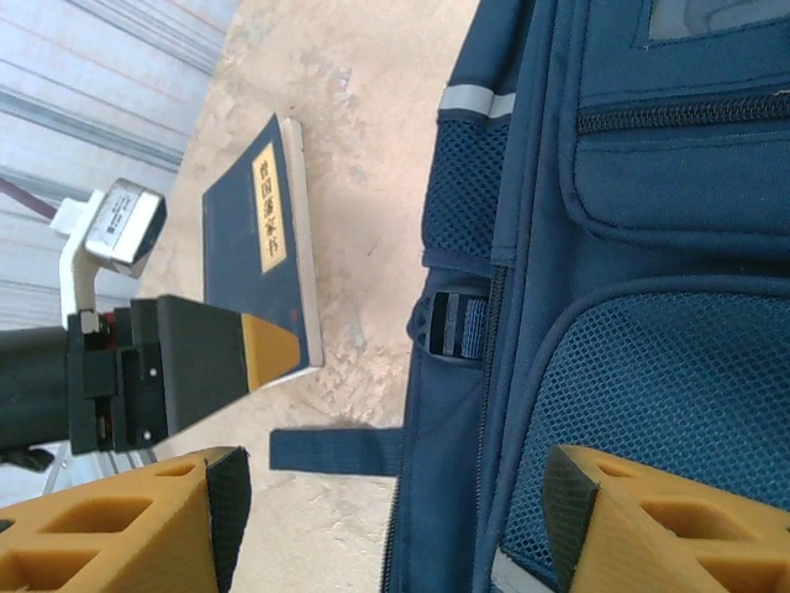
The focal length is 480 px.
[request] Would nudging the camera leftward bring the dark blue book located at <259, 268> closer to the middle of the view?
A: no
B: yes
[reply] B: yes
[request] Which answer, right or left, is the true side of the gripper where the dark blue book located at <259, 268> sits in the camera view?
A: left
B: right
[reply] A: left
